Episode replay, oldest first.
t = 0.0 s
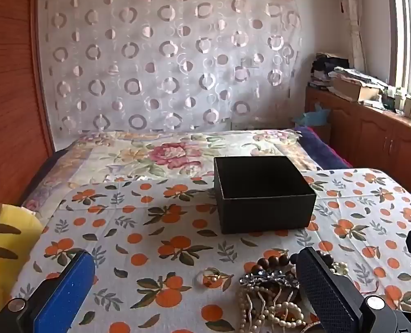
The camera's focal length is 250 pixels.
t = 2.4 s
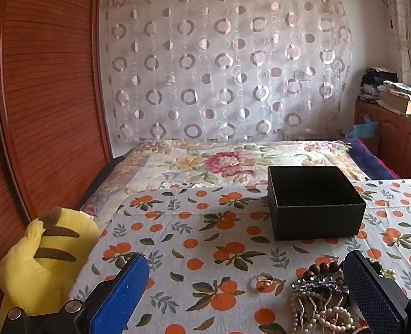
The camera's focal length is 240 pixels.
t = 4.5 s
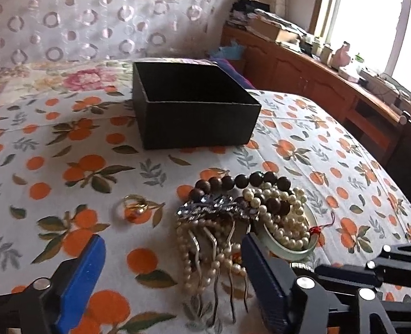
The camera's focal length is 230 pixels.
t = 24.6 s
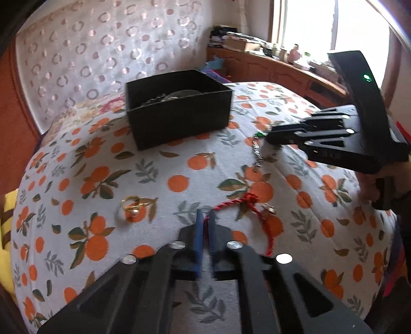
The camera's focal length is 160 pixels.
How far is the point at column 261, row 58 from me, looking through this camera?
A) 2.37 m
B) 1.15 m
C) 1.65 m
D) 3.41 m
B)
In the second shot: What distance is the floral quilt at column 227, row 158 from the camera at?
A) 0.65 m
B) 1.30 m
B)
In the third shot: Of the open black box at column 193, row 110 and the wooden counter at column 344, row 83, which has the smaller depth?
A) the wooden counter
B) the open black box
B)
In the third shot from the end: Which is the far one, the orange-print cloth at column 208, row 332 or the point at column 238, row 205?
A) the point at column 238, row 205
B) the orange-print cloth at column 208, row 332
A)
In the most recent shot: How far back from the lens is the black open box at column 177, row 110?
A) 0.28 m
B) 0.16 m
B)
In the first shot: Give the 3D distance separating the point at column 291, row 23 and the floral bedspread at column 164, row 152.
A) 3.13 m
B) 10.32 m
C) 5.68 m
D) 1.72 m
D)
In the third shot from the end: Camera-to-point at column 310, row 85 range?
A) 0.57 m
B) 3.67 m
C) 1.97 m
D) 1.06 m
C)
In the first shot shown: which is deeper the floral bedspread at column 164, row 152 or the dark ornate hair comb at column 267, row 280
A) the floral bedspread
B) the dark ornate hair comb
A)
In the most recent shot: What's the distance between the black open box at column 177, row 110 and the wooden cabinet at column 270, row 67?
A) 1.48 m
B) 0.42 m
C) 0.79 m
A)
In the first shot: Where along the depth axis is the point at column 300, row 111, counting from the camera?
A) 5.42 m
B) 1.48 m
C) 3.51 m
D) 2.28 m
D)
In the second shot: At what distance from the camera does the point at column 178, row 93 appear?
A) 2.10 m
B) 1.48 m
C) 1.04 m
A)
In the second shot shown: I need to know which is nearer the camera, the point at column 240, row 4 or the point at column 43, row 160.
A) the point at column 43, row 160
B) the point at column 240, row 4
A)
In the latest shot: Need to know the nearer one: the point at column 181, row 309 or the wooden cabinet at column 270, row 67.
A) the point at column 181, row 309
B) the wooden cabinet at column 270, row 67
A)
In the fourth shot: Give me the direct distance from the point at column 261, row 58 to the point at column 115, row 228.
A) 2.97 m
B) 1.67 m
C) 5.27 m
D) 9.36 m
B)
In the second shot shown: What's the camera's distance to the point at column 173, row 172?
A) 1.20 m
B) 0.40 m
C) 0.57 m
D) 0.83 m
A)
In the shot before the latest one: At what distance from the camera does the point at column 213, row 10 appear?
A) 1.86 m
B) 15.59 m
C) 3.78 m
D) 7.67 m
A)
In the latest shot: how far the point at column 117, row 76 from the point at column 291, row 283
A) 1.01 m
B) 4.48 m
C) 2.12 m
C)
